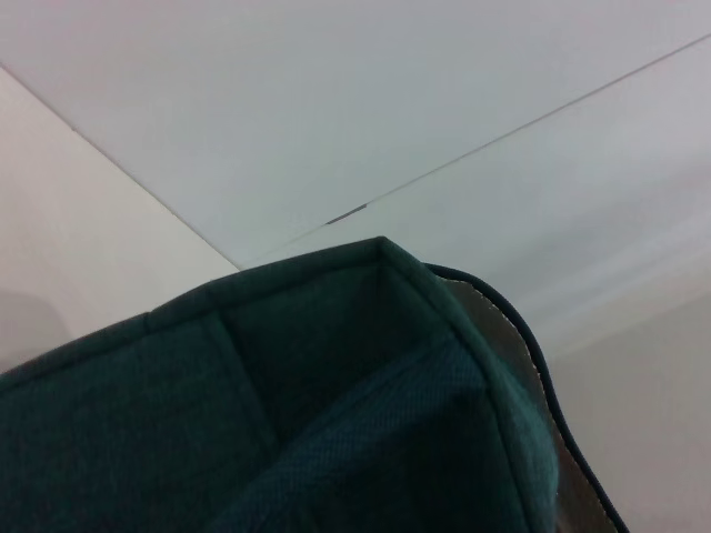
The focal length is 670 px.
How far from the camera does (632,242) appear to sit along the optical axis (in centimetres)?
106.7

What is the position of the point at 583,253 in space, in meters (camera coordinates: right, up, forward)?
(0.355, 0.024, 1.028)

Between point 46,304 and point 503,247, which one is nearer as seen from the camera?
point 46,304

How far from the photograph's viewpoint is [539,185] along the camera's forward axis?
2.519 feet

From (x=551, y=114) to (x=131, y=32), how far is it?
40.1 cm

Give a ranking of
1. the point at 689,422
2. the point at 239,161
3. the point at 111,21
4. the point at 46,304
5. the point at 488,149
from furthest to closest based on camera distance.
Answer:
1. the point at 689,422
2. the point at 488,149
3. the point at 239,161
4. the point at 111,21
5. the point at 46,304

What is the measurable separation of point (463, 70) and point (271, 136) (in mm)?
160

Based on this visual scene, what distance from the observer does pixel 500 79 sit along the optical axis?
1.852 ft

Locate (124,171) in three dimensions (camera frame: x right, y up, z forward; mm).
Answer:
(-164, 72, 501)

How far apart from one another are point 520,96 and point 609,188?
12.11 inches

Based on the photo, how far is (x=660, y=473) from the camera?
5.206 feet

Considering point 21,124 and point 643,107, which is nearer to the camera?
point 21,124

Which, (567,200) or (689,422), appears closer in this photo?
(567,200)

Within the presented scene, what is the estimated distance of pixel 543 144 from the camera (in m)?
0.687

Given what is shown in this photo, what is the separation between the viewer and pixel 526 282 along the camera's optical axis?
1.054 meters

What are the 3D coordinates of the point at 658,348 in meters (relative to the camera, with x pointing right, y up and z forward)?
(0.736, -0.187, 1.625)

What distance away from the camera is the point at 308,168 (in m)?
0.575

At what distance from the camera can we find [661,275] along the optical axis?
4.276 ft

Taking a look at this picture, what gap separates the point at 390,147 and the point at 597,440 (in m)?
1.278

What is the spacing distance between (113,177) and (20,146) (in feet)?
0.346

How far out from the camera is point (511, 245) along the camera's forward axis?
898 millimetres

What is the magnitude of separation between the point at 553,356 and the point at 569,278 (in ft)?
1.843

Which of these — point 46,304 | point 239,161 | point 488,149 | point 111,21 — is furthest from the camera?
point 488,149
